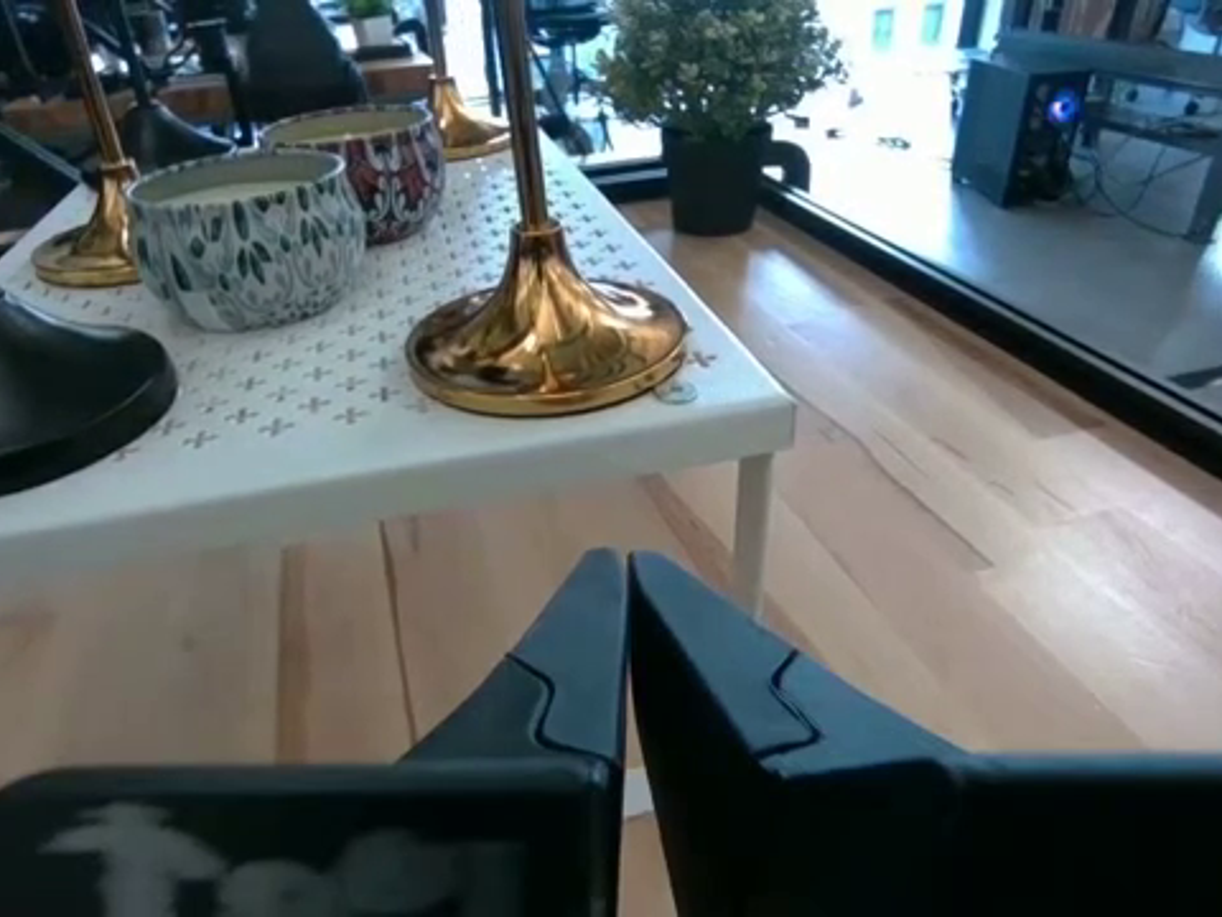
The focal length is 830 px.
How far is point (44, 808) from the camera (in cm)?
3.4
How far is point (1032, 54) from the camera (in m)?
3.001
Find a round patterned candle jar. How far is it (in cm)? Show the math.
Pixel: (245, 220)
Opposite edges: (136, 251), (365, 231)
Apparent size = sqrt((365 - 136)^2 + (251 - 231)^2) = 230 px
Physical size ≈ 5.5 cm
Depth = focal length * physical size / apparent size = 830 * 5.5 / 230 = 19.8 cm
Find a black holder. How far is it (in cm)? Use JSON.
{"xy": [19, 393], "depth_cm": 16.3}
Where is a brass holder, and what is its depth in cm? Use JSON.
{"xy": [551, 345], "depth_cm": 17.5}
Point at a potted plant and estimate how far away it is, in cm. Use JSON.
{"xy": [714, 62], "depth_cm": 55.6}
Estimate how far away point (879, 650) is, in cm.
29.7
